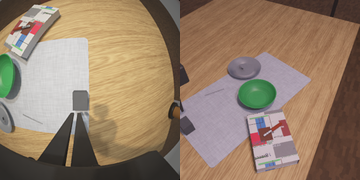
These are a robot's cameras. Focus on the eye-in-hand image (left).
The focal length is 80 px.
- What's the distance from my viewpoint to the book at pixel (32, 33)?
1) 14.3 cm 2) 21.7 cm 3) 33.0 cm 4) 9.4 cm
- 1
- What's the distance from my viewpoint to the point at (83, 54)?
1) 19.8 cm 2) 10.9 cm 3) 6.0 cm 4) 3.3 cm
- 1
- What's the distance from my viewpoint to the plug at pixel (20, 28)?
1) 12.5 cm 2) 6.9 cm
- 1
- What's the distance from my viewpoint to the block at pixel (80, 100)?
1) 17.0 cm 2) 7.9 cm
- 1
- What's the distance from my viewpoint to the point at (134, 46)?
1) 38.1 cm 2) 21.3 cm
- 2
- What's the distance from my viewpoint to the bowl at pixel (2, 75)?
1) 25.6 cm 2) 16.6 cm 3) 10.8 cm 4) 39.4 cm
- 2
